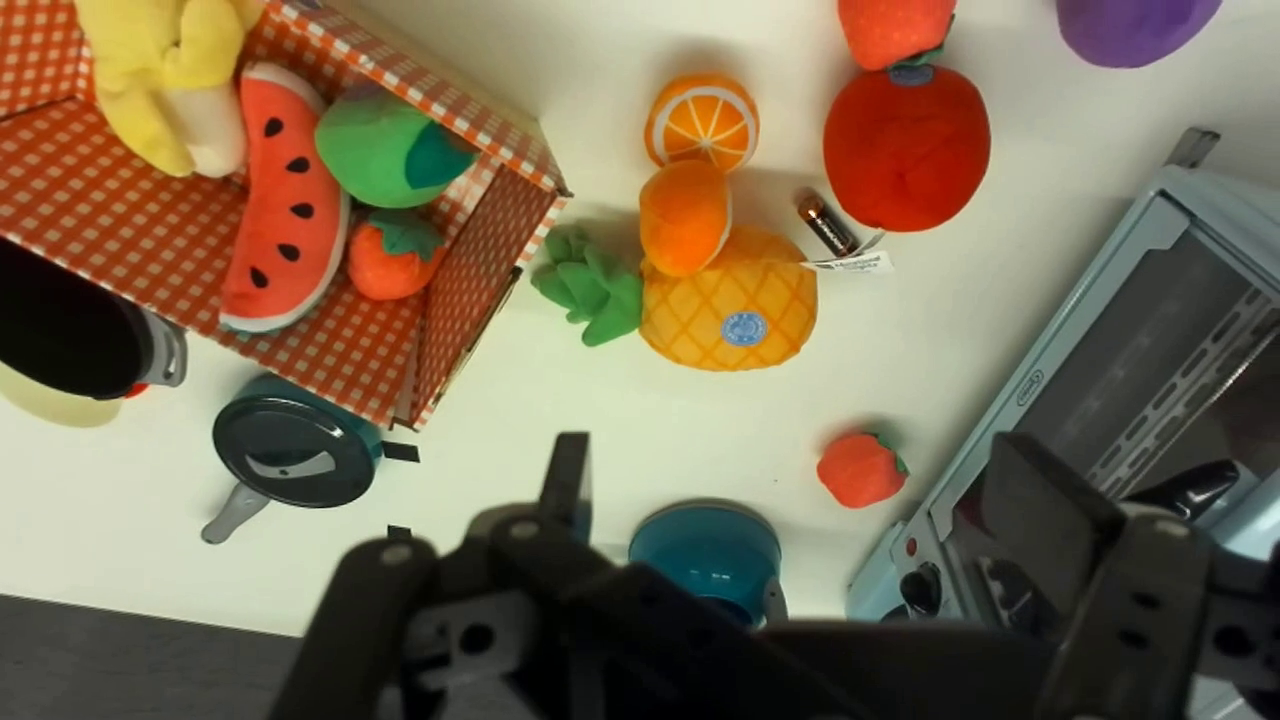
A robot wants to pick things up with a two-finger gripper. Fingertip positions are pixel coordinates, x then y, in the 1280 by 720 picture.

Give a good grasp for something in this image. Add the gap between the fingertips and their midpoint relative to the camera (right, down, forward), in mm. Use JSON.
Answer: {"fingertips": [[816, 482], [905, 440]], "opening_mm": 71, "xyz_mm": [155, 72, 526]}

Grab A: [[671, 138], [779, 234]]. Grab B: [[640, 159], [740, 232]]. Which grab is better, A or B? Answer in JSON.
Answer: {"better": "B", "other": "slips"}

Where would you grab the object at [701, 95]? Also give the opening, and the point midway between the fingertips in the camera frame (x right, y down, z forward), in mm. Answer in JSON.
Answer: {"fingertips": [[632, 150], [751, 235]], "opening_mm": 75, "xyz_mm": [25, -84, 367]}

